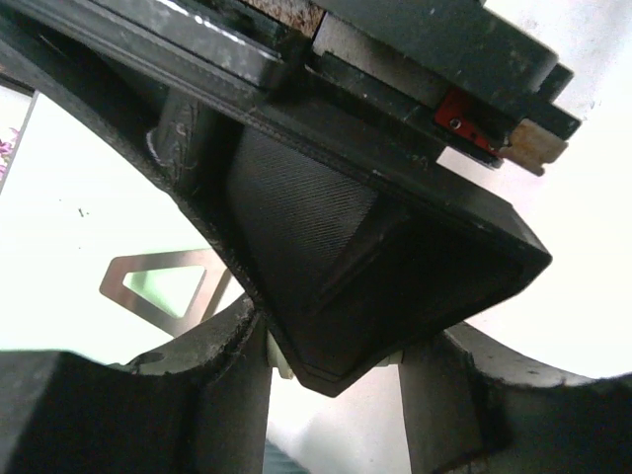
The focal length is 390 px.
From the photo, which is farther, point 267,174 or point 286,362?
point 286,362

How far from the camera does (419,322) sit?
87 millimetres

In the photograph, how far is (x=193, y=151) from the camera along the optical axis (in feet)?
0.211

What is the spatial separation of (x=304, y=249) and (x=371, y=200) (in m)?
0.018

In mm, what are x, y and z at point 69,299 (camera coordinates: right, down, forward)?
(-279, 69, 432)

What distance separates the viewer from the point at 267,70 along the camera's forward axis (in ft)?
0.170

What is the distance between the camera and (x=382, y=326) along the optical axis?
3.66 inches

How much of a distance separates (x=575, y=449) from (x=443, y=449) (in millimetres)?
49

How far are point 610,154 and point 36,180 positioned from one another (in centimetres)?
51.4

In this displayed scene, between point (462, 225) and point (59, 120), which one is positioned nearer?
point (462, 225)

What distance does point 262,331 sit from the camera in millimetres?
103

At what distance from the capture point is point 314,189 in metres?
0.072

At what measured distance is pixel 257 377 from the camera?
9.6 cm

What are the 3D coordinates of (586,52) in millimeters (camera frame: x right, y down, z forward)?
(172, -119, 244)

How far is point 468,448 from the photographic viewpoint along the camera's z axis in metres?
0.072

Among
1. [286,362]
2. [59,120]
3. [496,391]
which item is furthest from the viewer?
[59,120]

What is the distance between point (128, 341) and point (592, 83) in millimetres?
491

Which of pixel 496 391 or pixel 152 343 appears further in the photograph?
pixel 152 343

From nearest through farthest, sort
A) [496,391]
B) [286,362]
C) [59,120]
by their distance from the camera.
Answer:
1. [496,391]
2. [286,362]
3. [59,120]

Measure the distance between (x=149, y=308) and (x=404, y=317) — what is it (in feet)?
1.291

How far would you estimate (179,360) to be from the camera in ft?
0.229

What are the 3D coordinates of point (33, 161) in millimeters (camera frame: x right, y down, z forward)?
(-308, -84, 415)
